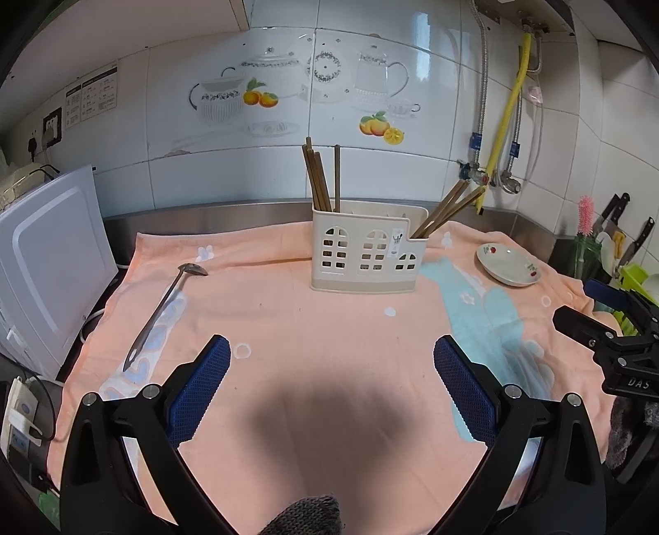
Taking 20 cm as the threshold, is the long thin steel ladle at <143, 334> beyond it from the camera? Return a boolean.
True
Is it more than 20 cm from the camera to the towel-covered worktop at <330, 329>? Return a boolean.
True
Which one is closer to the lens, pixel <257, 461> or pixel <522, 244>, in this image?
Pixel <257, 461>.
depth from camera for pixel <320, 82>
Around 38.1 cm.
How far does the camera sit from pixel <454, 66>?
Around 38.7 cm.
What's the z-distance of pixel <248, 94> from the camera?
Around 36.5 cm.
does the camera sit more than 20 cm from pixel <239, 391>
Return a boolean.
True
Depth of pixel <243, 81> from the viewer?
Around 34.9 cm.
